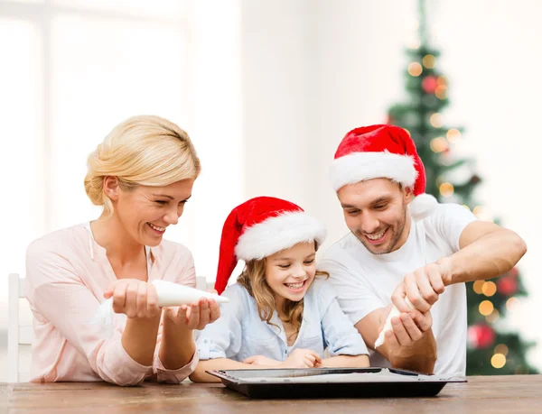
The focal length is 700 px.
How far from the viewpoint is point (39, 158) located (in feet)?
12.4

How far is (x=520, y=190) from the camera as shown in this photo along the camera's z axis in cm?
336

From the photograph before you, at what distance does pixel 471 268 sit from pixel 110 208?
88cm

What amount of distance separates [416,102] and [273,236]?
180 cm

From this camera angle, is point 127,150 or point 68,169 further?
point 68,169

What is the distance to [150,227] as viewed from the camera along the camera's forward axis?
1.67 m

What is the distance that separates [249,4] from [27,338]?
3.03m

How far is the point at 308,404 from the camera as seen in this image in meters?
1.12

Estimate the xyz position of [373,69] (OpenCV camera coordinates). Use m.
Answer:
(0.63, -0.85, 4.29)

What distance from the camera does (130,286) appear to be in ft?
4.11

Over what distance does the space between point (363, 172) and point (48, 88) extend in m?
2.46

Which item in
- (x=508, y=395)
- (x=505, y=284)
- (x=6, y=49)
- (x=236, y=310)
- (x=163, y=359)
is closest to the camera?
(x=508, y=395)

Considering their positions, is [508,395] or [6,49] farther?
[6,49]

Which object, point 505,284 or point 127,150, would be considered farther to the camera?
point 505,284

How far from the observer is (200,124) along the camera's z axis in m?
4.20

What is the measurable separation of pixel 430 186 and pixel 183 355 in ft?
6.94

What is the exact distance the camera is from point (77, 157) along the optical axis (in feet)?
12.6

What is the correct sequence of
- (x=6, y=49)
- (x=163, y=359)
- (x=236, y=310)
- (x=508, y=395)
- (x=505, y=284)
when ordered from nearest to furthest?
(x=508, y=395) → (x=163, y=359) → (x=236, y=310) → (x=505, y=284) → (x=6, y=49)

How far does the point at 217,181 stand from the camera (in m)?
4.20

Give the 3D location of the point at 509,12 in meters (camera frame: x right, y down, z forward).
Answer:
(1.18, -0.96, 3.46)

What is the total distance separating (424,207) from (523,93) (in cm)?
168

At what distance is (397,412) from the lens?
3.39 feet

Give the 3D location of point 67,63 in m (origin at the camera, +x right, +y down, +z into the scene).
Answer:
(-1.13, -0.80, 3.89)
